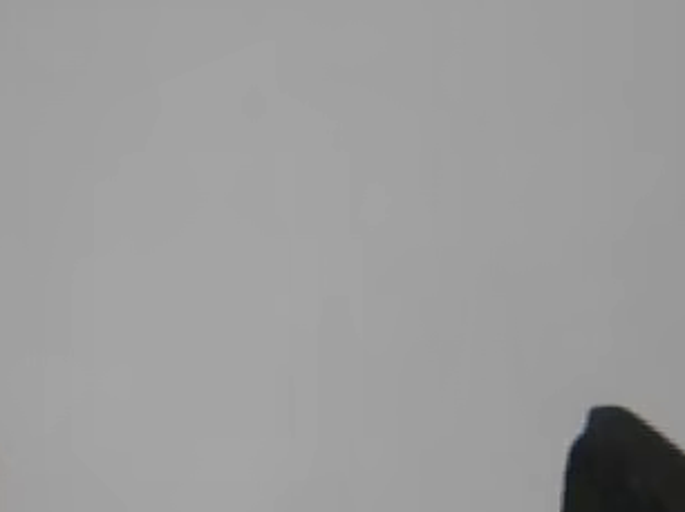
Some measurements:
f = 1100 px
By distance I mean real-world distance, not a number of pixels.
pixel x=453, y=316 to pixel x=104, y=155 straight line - 6.8 inches
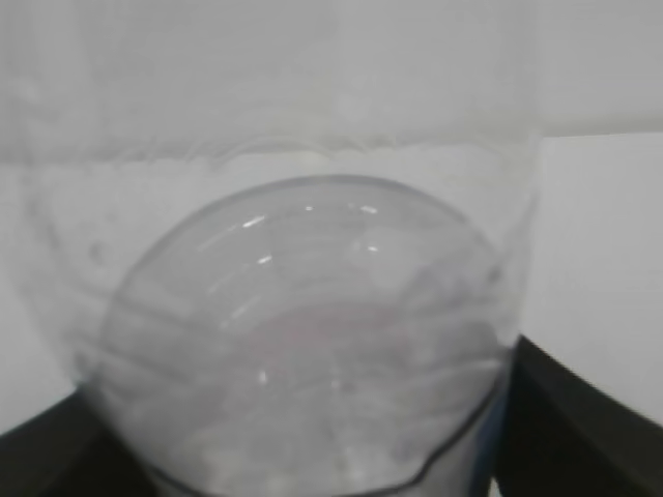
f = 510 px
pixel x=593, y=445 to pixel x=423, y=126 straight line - 11.7 inches
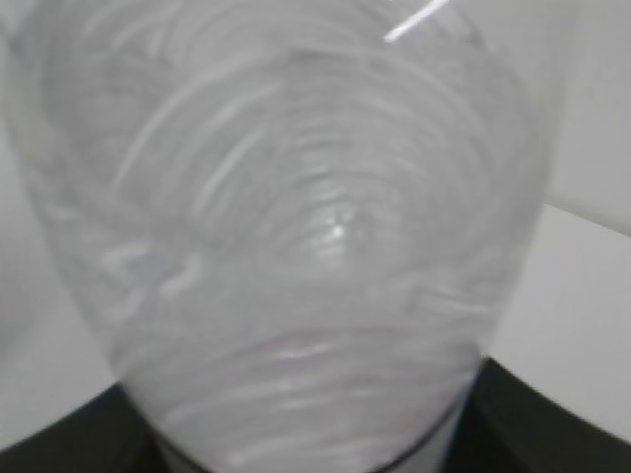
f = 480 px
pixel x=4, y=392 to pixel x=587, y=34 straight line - 17.0 inches
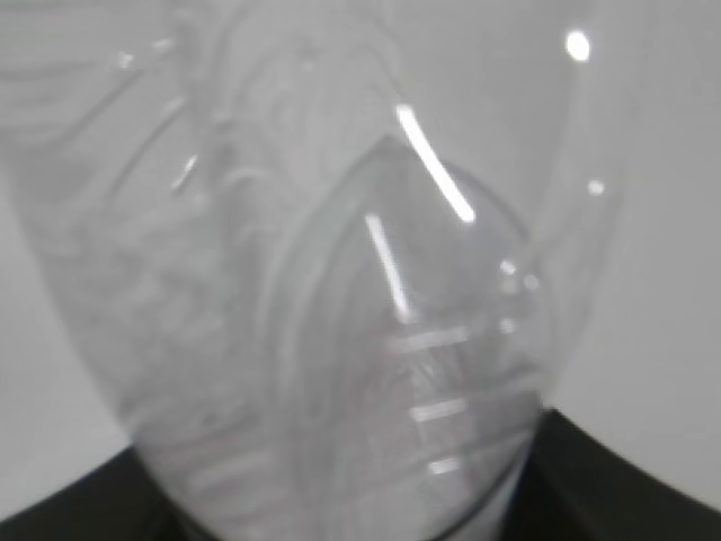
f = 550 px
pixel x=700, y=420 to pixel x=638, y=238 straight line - 3.9 inches
